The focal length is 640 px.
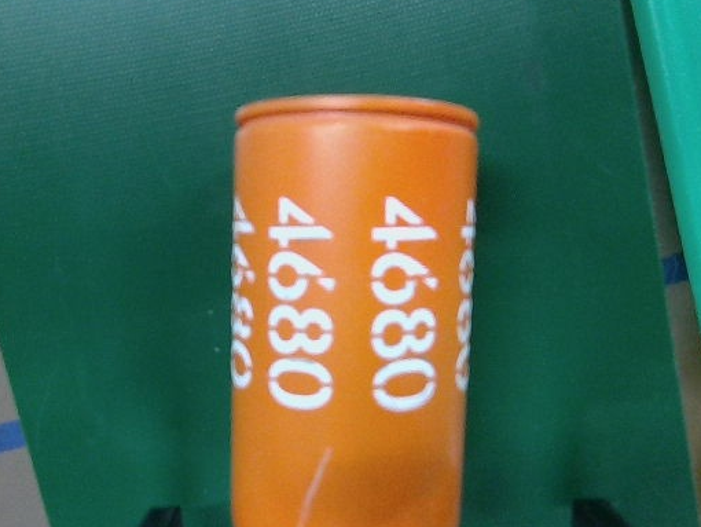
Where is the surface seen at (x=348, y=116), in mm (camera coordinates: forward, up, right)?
(103, 23, 0)

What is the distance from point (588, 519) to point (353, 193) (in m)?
0.088

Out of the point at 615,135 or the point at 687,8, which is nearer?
the point at 615,135

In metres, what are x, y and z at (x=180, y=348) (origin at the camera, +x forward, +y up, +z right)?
(0.142, -0.019, -0.038)

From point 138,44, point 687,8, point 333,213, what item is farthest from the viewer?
point 687,8

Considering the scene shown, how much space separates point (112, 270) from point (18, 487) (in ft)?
0.406

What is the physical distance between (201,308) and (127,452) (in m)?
0.038

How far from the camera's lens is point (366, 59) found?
13.9 cm

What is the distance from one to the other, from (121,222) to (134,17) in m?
0.044

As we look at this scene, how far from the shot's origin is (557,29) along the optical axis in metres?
0.139

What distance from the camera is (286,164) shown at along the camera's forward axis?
4.14 inches

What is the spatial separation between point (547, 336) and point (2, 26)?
13.6cm

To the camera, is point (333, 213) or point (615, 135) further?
point (615, 135)

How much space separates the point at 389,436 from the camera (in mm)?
107

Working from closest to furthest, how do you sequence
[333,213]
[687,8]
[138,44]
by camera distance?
1. [333,213]
2. [138,44]
3. [687,8]

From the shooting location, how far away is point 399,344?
0.106 m

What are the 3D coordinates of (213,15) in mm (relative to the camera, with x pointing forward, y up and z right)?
(137, 53, -29)

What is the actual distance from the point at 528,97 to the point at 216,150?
6.8 cm

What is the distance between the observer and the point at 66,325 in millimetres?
140

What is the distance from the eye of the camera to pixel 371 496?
0.107 metres

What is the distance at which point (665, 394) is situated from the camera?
0.146m

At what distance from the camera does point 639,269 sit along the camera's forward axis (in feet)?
0.472

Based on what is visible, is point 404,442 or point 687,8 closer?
point 404,442
